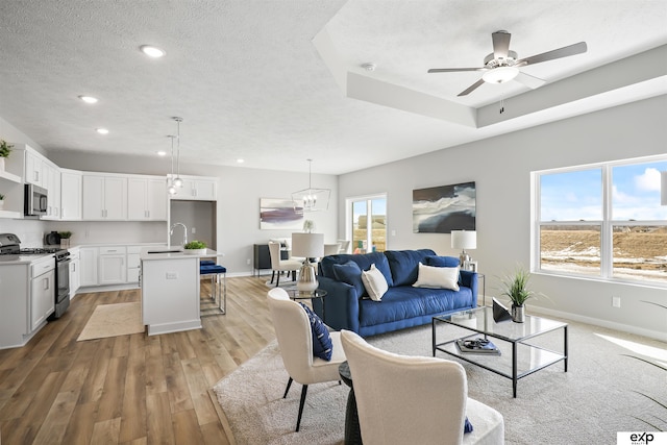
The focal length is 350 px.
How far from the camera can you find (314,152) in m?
6.64

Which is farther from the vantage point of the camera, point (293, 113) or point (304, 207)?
point (304, 207)

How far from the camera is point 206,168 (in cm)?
789

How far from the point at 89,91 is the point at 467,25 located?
3.76 metres

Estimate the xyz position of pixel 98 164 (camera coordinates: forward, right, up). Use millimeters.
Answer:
(6852, -4658, 1157)

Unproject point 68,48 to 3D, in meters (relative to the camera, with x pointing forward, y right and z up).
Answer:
(2.75, -2.11, 1.38)

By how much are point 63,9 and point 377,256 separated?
12.2 ft

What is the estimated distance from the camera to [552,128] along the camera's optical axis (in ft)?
15.5

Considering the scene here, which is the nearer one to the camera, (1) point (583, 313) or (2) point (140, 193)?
(1) point (583, 313)

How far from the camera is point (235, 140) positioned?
5.70m

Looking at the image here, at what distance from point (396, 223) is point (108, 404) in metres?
6.03

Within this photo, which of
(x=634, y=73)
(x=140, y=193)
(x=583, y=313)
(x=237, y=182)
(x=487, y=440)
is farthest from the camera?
(x=237, y=182)

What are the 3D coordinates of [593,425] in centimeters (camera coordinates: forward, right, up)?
(218, 164, -128)

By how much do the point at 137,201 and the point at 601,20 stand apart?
24.3 feet

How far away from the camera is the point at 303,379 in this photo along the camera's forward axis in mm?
2135

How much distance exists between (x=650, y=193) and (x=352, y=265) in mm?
3534

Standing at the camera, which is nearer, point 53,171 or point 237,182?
point 53,171

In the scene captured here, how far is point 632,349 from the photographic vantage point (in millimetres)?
3453

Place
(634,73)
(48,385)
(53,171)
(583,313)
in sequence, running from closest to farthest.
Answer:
(48,385) → (634,73) → (583,313) → (53,171)

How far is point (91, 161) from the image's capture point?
680 centimetres

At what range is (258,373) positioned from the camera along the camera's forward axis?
115 inches

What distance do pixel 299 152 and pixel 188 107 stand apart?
8.96 ft

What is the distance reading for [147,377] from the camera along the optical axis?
9.46ft
